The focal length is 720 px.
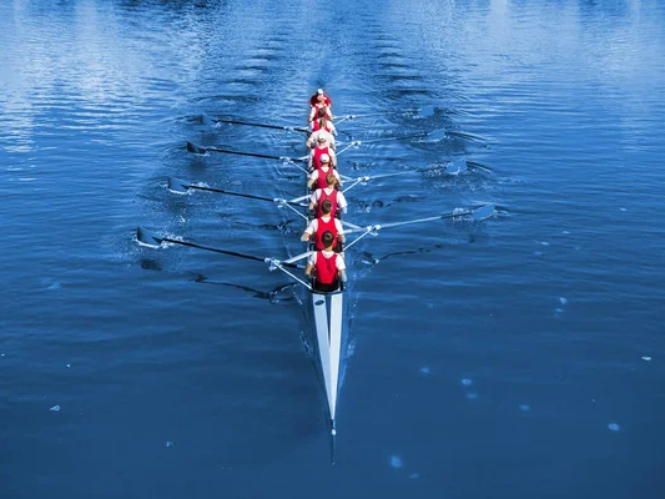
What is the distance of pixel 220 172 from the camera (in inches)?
1226

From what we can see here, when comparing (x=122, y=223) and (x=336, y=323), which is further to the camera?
(x=122, y=223)

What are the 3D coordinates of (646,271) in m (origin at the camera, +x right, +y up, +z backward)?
(9.73, -0.68, -22.28)

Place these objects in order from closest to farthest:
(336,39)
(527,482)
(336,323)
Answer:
1. (527,482)
2. (336,323)
3. (336,39)

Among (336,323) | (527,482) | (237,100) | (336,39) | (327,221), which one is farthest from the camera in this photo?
(336,39)

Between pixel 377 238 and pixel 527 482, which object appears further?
pixel 377 238

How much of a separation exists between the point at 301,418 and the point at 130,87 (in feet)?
124

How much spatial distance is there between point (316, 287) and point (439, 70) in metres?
38.8

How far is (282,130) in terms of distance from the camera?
126ft

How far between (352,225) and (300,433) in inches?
383

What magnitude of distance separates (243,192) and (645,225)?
1504 centimetres

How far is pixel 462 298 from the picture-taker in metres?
20.6

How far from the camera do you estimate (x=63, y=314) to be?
19739 mm

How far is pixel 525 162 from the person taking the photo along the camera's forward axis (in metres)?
32.4

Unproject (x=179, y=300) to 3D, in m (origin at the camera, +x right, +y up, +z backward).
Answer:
(-4.40, -1.45, -20.53)

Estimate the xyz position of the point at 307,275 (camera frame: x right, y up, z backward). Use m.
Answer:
(-0.67, -0.68, -19.14)

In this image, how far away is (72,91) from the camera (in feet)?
152

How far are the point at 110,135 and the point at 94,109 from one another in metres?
6.01

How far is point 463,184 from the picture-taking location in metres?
29.3

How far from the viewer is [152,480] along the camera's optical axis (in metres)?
13.7

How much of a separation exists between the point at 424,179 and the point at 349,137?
804 cm

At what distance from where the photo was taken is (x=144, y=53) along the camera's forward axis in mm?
60284

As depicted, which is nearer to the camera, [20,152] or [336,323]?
[336,323]
